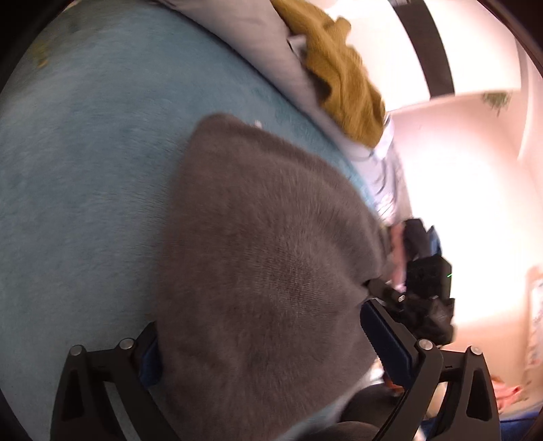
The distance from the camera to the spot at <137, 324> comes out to 8.3 cm.
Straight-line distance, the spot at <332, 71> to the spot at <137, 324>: 29.4 cm.
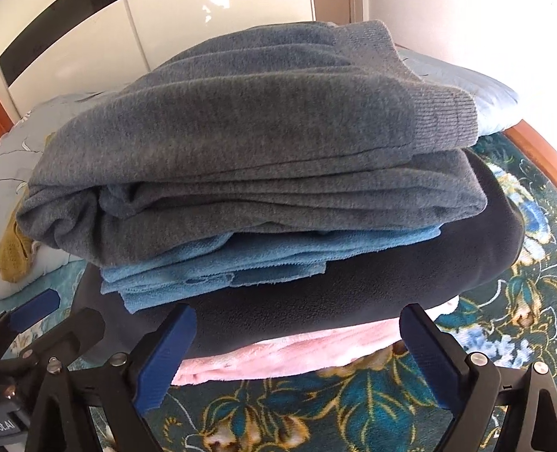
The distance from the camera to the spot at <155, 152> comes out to 9.6 cm.
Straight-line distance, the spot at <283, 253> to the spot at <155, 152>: 7.6 cm.
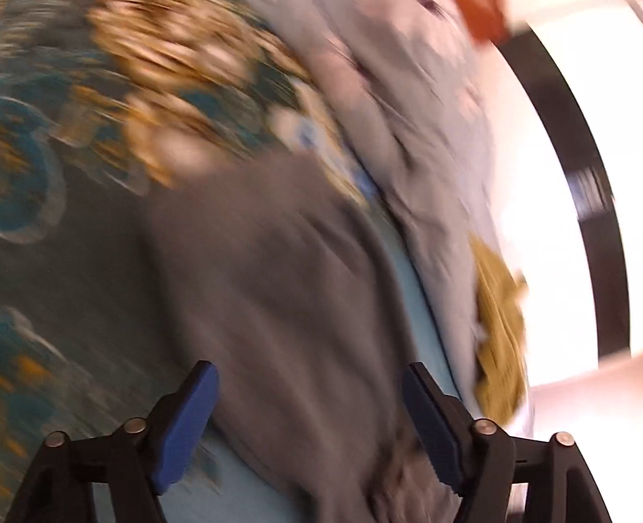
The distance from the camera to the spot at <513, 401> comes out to 45.4 cm.
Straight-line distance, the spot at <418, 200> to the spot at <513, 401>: 43.0 cm.
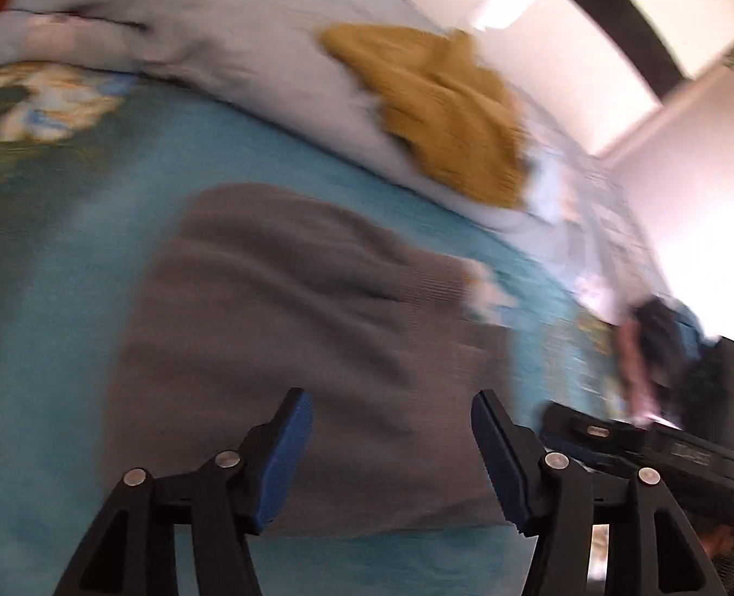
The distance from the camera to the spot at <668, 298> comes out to 77.3 cm.
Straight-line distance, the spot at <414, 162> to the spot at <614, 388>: 46.0 cm.
